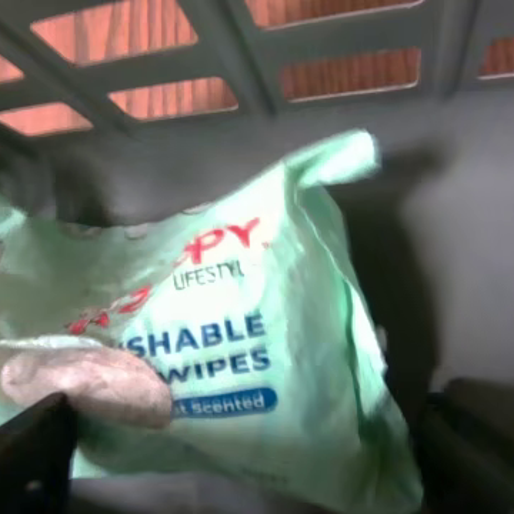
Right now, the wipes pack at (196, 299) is 3.1 cm from the gripper tips.
